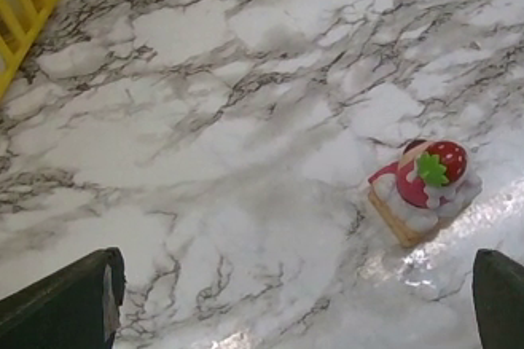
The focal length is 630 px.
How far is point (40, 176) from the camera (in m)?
0.35
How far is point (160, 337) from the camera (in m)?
0.32
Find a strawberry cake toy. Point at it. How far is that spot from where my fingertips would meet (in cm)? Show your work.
Where the fingertips would meet: pixel (296, 266), depth ≈ 14.9 cm
Strawberry cake toy: pixel (419, 192), depth ≈ 30.5 cm
Forward = object depth - fingertip depth = 30.5 - 14.9 = 15.6 cm
Right of the fingertips ≈ 5.4 cm
Down from the fingertips ≈ -1.7 cm
Total distance = √(forward² + right² + down²) = √(15.6² + 5.4² + (-1.7)²) = 16.6 cm
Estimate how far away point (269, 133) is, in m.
0.36
